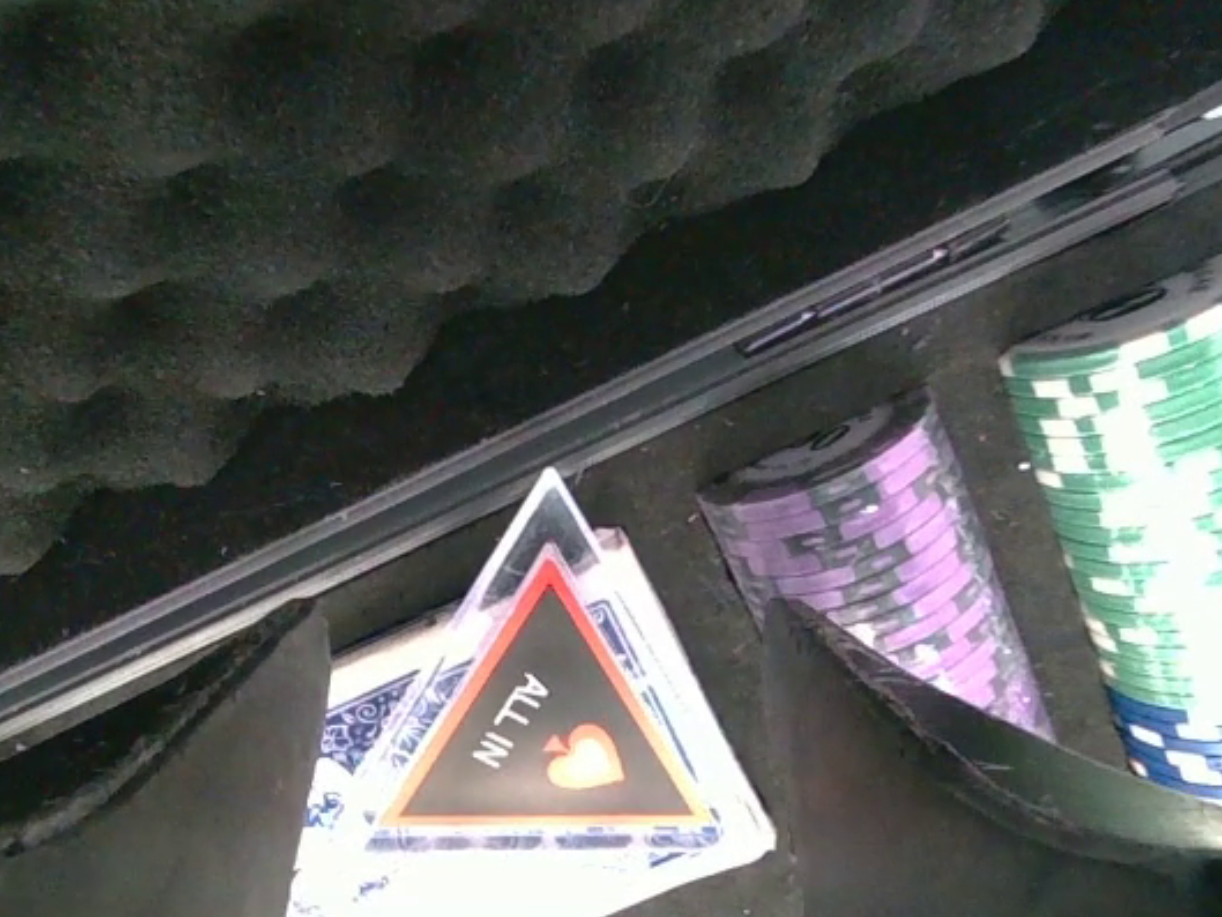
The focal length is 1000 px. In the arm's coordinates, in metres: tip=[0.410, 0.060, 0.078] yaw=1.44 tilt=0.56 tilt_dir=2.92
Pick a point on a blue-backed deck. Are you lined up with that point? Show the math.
Blue-backed deck: at (493, 904)
Going straight down, the gripper lands at: (542, 619)
Gap right in the image ≈ -0.008 m
Gap up in the image ≈ -0.060 m
Image right, in the arm's axes = (cos(yaw), sin(yaw)) = (cos(1.44), sin(1.44)) = (0.130, 0.991)
Image up, in the arm's axes = (-sin(yaw), cos(yaw)) = (-0.991, 0.130)
Move = gap right · image right + gap up · image up = -0.008 · (0.130, 0.991) + (-0.060) · (-0.991, 0.130) = (0.058, -0.016) m
Target = tip + move = (0.410, 0.060) + (0.058, -0.016) = (0.468, 0.044) m
Distance to move = √(0.058² + (-0.016)²) = 0.060 m
Lined up (within 0.02 m)? 0.060 ≥ 0.02, so no
